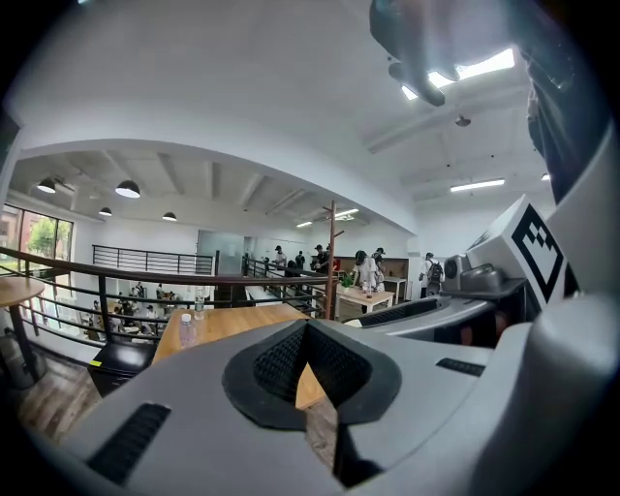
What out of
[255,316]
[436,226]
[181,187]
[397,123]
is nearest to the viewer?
[255,316]

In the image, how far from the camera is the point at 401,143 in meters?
2.134

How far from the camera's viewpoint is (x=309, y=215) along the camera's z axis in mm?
5768

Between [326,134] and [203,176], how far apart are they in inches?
164.64

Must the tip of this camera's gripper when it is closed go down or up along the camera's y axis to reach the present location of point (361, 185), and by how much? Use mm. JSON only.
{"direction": "up", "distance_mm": 1114}

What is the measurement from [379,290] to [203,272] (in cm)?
661.2

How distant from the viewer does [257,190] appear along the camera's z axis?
4.815m

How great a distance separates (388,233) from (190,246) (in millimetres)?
7809

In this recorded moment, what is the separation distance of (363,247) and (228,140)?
5.223 metres

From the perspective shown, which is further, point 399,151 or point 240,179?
point 240,179

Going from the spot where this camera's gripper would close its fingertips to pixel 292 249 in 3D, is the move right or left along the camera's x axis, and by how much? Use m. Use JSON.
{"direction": "left", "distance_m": 0.681}

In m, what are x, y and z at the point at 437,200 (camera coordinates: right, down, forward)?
(3.841, -1.453, 3.397)

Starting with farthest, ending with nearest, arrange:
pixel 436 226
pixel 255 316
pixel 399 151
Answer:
pixel 436 226
pixel 399 151
pixel 255 316

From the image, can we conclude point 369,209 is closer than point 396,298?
Yes

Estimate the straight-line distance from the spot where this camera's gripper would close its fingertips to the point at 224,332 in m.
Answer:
0.891

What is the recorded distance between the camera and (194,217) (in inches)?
199.72

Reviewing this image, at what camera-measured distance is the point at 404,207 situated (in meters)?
3.287

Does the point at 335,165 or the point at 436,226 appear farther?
the point at 436,226

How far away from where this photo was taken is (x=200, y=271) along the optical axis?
5461mm

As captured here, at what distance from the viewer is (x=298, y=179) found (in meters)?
1.584

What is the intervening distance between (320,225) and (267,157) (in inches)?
186.09

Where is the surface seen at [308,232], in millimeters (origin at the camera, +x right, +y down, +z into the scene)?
(11, -710, 6138)

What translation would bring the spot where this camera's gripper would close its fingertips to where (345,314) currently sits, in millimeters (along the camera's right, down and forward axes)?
(811, 1401, 2910)

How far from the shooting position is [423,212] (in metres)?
3.723

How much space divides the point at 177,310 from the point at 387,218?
3.302 m

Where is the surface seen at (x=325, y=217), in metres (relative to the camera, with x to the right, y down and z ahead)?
(0.631, -1.182, 5.412)

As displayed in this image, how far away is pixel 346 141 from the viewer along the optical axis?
7.144 ft
